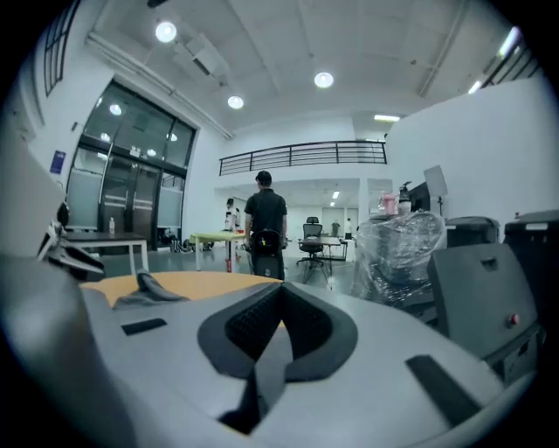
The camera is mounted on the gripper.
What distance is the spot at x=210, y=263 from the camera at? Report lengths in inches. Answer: 111.9 in
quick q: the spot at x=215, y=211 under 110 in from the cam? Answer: nope
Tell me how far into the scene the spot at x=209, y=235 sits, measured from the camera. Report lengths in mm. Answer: 2233 mm
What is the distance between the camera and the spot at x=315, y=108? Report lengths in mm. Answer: 3789 mm
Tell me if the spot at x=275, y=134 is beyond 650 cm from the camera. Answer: nope
